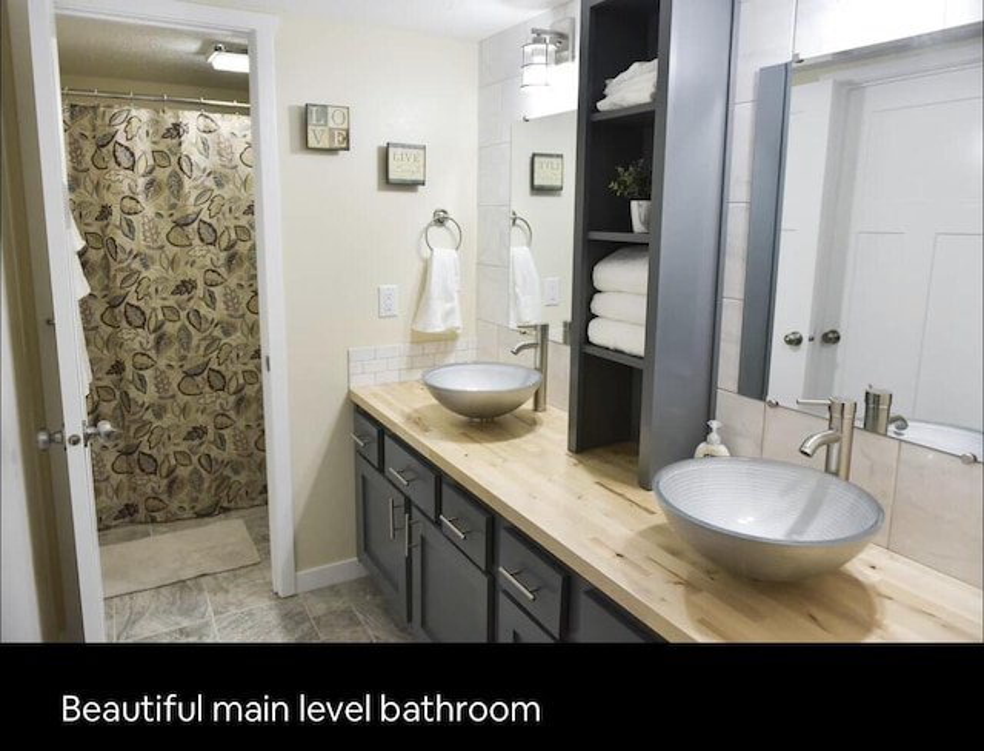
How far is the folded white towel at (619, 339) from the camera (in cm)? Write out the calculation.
Endpoints: (587, 330), (644, 342)
Actual size ~ 15.1 cm
Apparent size = sqrt((644 - 587)**2 + (342 - 330)**2) = 58 px
Focal length ~ 720 px
Distance from the camera = focal length * actual size / apparent size = 720 * 15.1 / 58 = 187.4 cm
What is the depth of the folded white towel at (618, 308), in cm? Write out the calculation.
Endpoints: (590, 303), (646, 311)
Actual size ~ 14.5 cm
Apparent size = sqrt((646 - 590)**2 + (311 - 303)**2) = 57 px
Distance from the camera = focal length * actual size / apparent size = 720 * 14.5 / 57 = 183.2 cm
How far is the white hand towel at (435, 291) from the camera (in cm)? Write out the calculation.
Endpoints: (436, 247), (436, 335)
Actual size ~ 33.9 cm
Apparent size = 335 - 247 = 88 px
Distance from the camera = focal length * actual size / apparent size = 720 * 33.9 / 88 = 277.4 cm
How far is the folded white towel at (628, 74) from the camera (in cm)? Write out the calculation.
Endpoints: (605, 84), (657, 63)
Actual size ~ 13.4 cm
Apparent size = sqrt((657 - 605)**2 + (84 - 63)**2) = 56 px
Distance from the camera = focal length * actual size / apparent size = 720 * 13.4 / 56 = 172.3 cm
